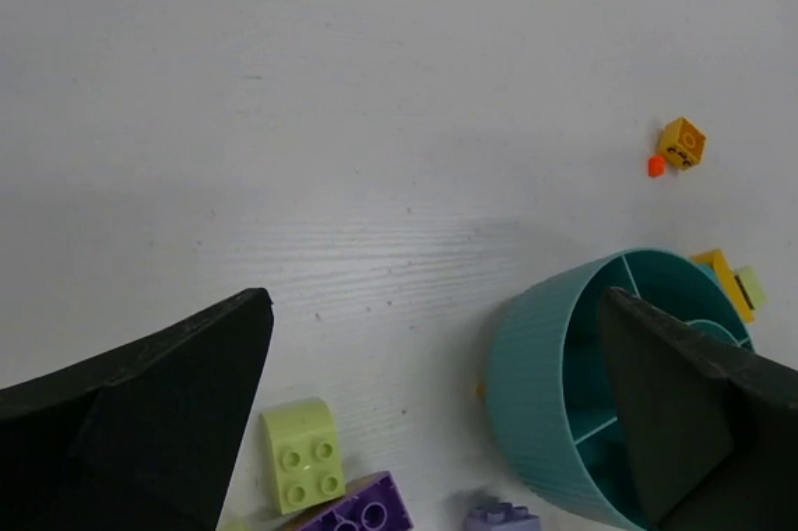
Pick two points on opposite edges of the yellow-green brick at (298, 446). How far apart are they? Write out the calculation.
Physical span ≈ 4.9 cm
Edges: (290, 404), (311, 506)
Span in pixels = √((311 − 290)² + (506 − 404)²) = 104 px
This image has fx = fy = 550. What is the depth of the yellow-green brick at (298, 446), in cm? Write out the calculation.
Distance from the camera = focal length × physical span / span in pixels = 550 × 4.9 / 104 = 25.9 cm
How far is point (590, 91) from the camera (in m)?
0.456
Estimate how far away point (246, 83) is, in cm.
32.2
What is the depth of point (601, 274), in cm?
30.5
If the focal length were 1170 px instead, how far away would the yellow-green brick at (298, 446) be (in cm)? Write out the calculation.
Distance from the camera = focal length × physical span / span in pixels = 1170 × 4.9 / 104 = 55.1 cm
